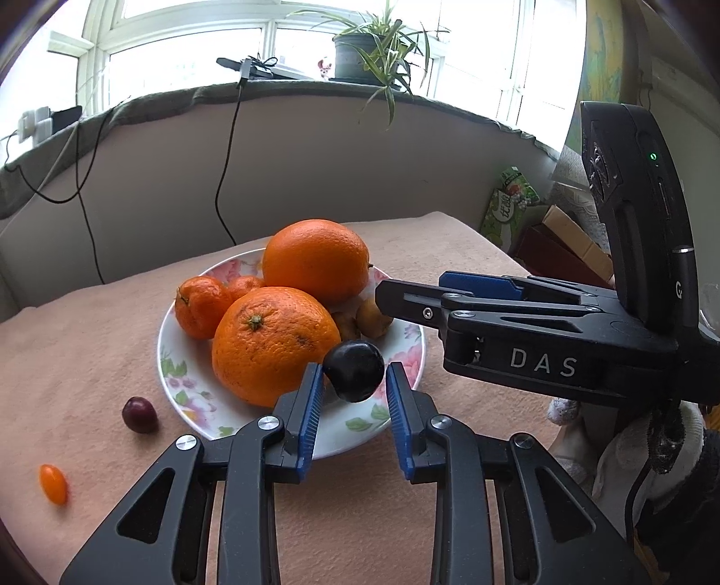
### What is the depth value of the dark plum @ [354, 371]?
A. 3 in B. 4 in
B.

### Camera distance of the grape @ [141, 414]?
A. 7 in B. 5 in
B.

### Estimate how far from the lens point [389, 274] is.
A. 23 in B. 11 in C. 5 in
B.

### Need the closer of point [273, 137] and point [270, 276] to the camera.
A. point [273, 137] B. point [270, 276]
B.

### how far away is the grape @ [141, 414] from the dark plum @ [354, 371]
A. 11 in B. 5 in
B.

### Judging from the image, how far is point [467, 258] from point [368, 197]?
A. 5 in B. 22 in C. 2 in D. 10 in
D.

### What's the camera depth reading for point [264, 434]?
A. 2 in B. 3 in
B.

